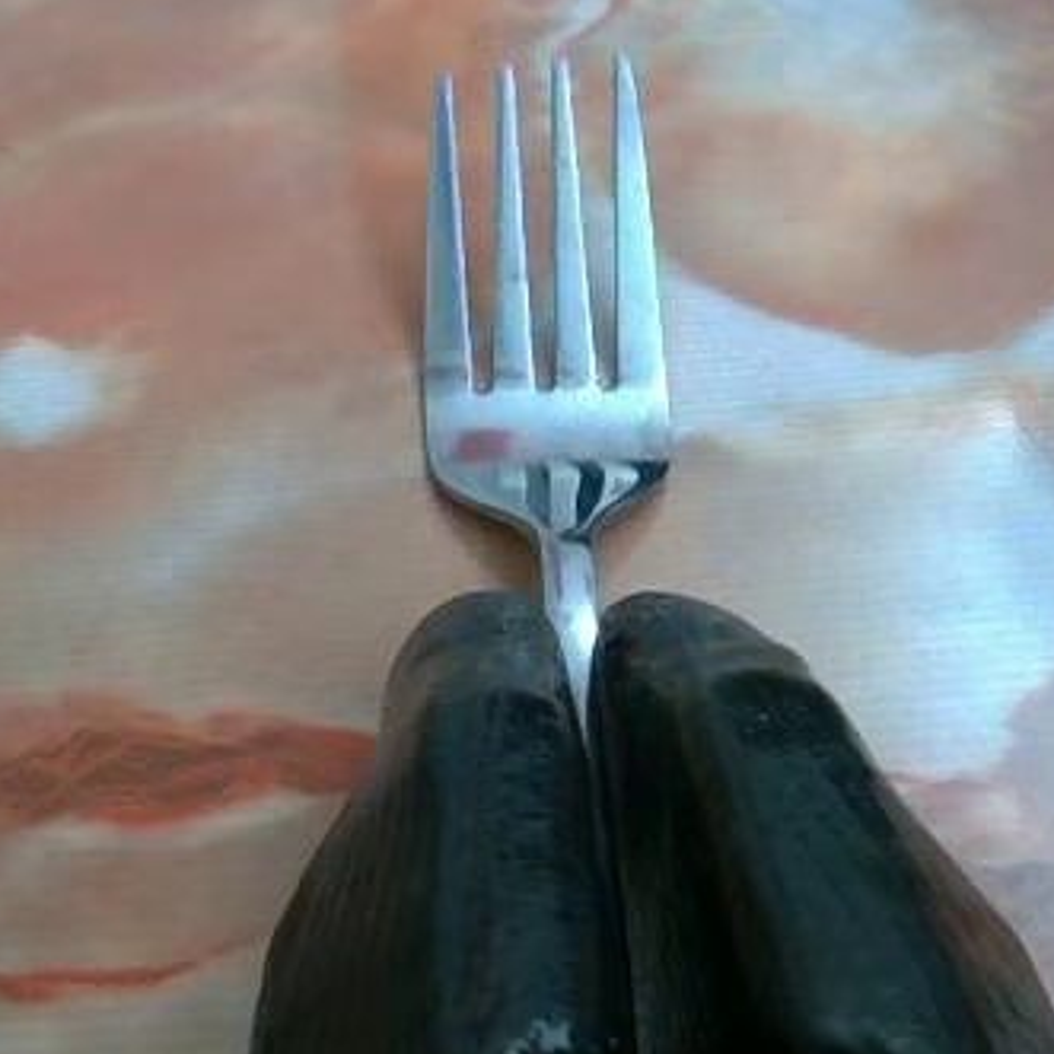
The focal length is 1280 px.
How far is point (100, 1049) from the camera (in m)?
0.09
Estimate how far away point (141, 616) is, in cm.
11.7
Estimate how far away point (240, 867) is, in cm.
10.1
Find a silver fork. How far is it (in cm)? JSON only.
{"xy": [555, 453], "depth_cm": 11.5}
